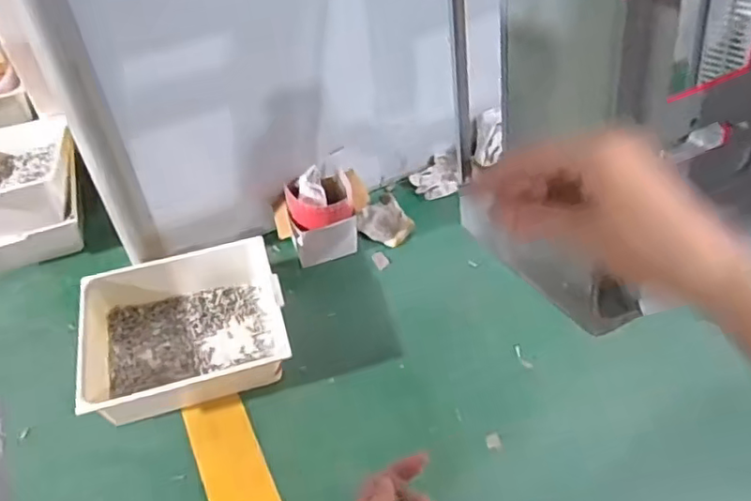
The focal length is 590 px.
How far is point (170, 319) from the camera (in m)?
1.066
